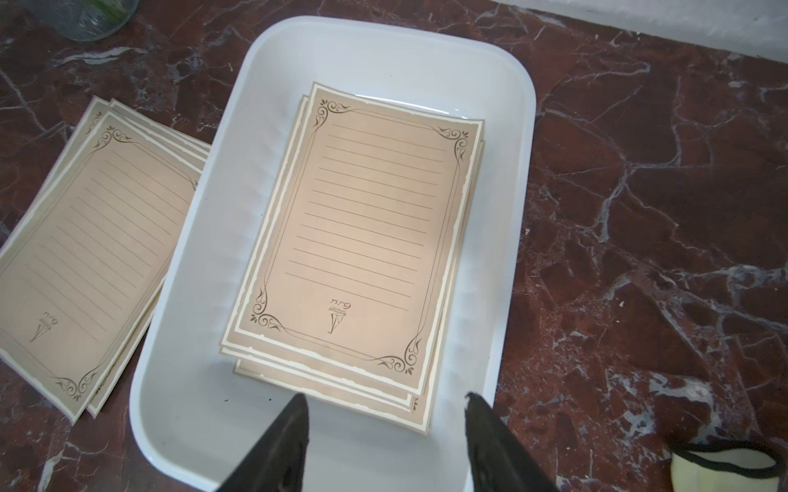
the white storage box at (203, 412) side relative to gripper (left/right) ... left
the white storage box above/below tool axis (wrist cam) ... 13.3 centimeters down
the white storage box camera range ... 23.4 centimeters
